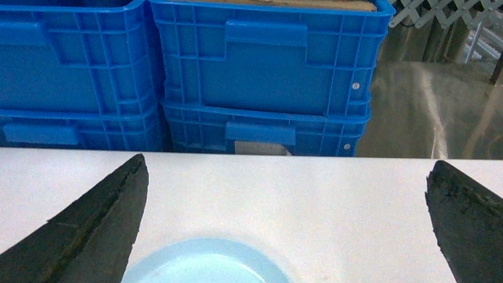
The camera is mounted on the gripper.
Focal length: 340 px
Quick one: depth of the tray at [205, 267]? 0.343 m
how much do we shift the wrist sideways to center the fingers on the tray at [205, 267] Left by 0.063 m
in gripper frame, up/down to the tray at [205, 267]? Down by 0.255 m
